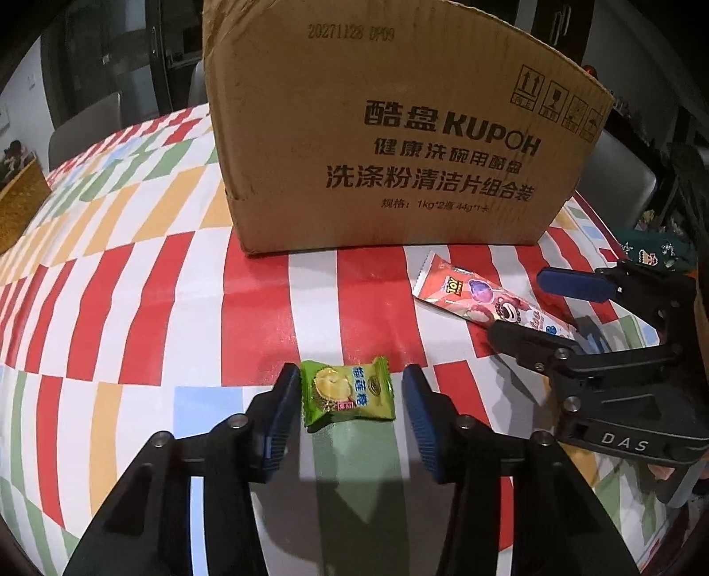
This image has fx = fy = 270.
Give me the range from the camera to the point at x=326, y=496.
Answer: 9.6 cm.
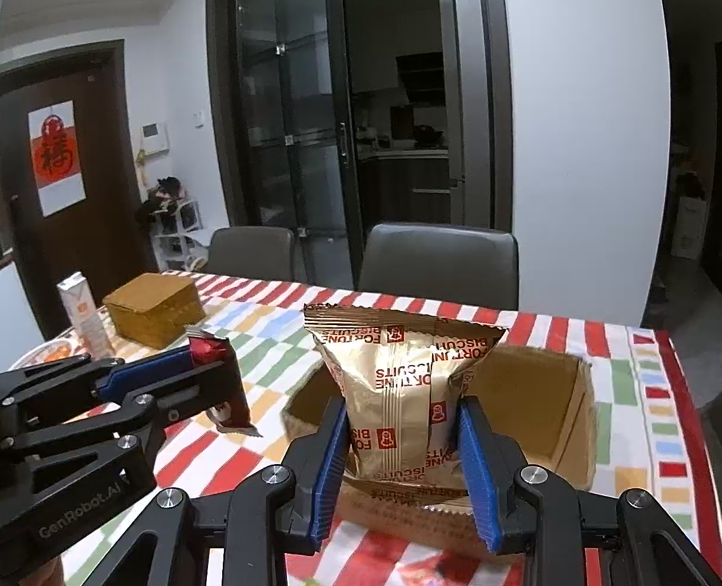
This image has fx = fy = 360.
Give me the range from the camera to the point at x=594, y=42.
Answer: 82.5 cm.
